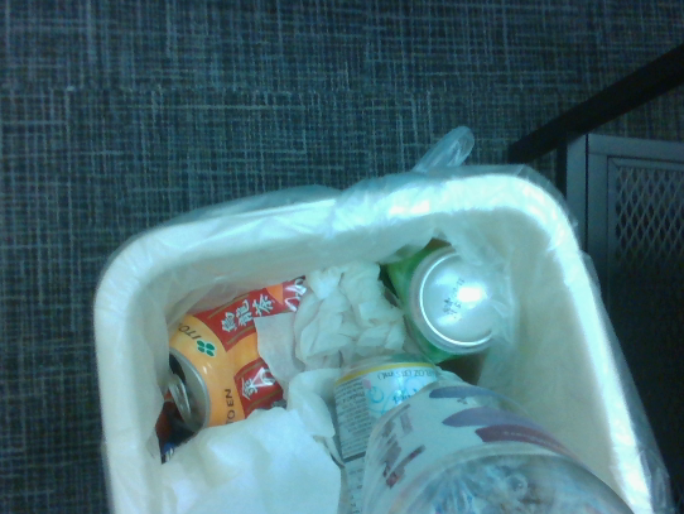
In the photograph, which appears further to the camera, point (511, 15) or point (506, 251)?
point (511, 15)

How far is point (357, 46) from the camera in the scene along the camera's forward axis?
0.56m

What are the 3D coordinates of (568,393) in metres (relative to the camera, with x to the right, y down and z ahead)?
(0.112, 0.067, 0.378)

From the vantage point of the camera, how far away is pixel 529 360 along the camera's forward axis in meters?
0.41

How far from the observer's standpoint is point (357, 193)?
0.36 metres

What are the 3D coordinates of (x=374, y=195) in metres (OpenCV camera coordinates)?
(0.015, -0.029, 0.357)

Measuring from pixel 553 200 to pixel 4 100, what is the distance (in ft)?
1.16

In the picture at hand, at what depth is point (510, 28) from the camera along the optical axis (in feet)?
1.93

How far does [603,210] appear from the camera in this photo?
58.4 cm

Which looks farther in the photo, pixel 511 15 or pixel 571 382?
pixel 511 15

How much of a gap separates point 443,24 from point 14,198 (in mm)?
326

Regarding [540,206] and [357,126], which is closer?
[540,206]

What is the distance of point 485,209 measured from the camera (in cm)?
37.1

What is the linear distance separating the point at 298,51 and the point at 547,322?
275mm

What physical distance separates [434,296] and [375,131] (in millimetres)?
188

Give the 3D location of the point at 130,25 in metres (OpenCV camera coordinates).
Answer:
(-0.143, -0.156, 0.524)

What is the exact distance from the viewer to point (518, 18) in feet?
1.93

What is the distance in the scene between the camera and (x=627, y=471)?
34.8 centimetres

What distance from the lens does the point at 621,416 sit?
358mm

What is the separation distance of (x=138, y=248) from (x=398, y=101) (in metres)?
0.29

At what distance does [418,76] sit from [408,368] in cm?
24.1
